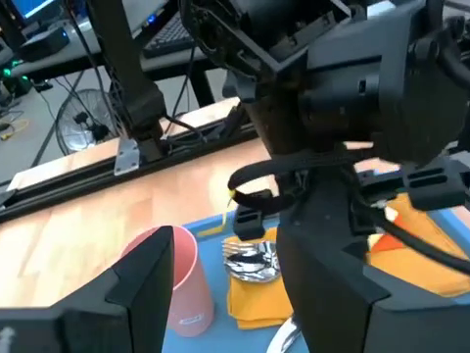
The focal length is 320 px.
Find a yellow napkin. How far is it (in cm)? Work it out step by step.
Pixel: (259, 305)
Edge pixels: (259, 283), (259, 327)
Span in the image = 327 - 283 = 44 px
Actual span ≈ 4.3 cm
Depth = focal length * actual span / span in the image = 320 * 4.3 / 44 = 31.3 cm
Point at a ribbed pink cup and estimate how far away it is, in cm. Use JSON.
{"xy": [192, 308], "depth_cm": 29.6}
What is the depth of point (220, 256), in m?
0.40
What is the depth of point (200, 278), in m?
0.29
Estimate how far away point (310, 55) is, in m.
0.18
